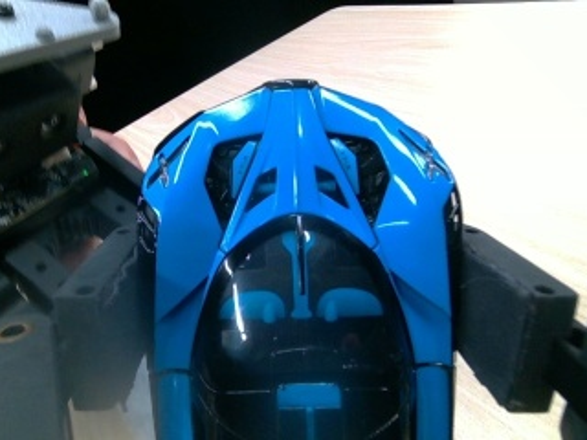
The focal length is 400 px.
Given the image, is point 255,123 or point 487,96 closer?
point 255,123

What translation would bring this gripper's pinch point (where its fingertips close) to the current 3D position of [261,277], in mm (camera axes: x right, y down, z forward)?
(-4, 1, -44)

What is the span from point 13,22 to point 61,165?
50 millimetres

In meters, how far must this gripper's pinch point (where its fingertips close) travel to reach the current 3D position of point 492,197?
0.183

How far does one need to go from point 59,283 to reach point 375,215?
95 millimetres

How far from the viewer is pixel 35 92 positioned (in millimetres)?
102

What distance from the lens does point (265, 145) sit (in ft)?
0.244

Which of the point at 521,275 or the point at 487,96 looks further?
the point at 487,96

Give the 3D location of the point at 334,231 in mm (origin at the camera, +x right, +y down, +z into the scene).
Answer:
(7, 2, 70)

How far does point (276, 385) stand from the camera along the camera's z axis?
6.7 centimetres

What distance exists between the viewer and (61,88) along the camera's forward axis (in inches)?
4.17

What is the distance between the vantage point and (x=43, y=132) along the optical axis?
0.367 ft

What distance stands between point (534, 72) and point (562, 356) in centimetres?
34.0

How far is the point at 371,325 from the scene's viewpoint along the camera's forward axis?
7.1 centimetres

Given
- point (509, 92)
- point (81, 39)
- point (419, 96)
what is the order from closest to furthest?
point (81, 39), point (509, 92), point (419, 96)

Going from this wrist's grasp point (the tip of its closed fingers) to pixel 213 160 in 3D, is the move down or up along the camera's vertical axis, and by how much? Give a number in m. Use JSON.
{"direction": "up", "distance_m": 0.020}

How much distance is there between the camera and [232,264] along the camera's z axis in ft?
0.224

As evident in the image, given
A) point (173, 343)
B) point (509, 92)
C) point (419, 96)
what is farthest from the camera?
point (419, 96)

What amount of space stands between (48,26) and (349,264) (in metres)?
0.096

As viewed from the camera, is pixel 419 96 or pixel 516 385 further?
pixel 419 96

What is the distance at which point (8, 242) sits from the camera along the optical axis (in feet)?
0.379

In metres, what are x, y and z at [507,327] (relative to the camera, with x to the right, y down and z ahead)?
(0.037, 0.019, 0.073)

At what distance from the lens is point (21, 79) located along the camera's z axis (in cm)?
10.1

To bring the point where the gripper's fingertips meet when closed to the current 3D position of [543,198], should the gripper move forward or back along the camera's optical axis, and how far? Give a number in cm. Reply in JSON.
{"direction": "forward", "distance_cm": 12.5}

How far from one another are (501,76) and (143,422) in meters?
0.367

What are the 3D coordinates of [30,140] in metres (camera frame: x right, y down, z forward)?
(-0.078, -0.024, 0.110)
